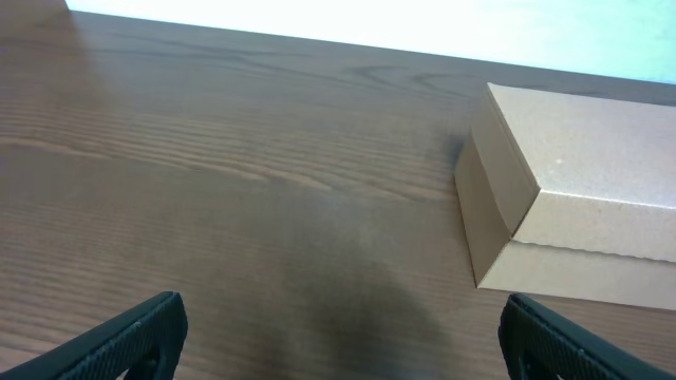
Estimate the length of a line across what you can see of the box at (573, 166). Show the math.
Real size: about 15.7 cm
Opposite edges: (559, 294), (582, 96)
Apparent size = sqrt((582 - 559)^2 + (294 - 96)^2) = 199 px
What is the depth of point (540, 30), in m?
0.530
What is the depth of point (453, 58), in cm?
56.4
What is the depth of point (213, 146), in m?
0.358
